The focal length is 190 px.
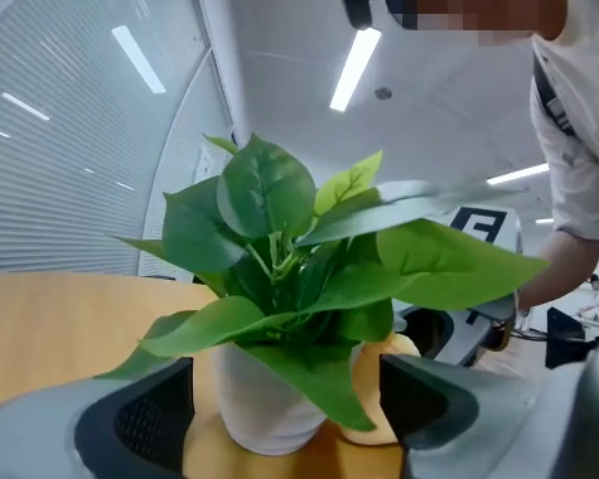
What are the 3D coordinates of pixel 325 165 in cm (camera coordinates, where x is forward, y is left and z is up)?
(345.0, -48.6, 136.6)

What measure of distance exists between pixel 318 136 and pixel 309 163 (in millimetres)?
534

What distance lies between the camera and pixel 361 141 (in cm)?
327.2

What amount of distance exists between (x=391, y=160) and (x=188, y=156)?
349.0cm

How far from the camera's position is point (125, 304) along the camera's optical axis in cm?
27.8

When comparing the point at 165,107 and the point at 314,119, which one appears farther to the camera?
the point at 314,119

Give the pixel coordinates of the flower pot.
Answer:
(257, 403)

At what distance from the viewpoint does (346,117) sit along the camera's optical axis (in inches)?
113.91

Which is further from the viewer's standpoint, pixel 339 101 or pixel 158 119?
pixel 339 101

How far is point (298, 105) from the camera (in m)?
2.826

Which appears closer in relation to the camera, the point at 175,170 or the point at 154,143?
the point at 154,143

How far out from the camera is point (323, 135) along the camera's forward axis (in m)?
3.324

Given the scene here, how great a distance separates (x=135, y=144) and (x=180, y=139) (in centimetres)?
48.1

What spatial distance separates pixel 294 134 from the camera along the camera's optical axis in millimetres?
3409

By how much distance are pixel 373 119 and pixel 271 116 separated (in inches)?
66.84

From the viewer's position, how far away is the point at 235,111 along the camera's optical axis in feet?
7.133

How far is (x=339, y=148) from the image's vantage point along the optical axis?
3501 millimetres

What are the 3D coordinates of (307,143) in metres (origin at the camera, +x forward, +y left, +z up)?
(3.528, -0.151, 1.856)
